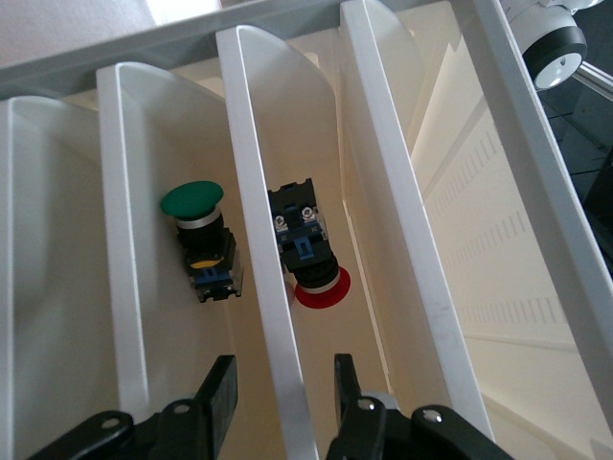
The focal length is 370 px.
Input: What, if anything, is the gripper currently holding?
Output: The gripper is not holding anything.
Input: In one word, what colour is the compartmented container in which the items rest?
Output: White
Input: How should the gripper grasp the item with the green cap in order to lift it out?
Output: By its dark body, from above
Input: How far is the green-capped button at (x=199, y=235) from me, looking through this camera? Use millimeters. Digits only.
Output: 226
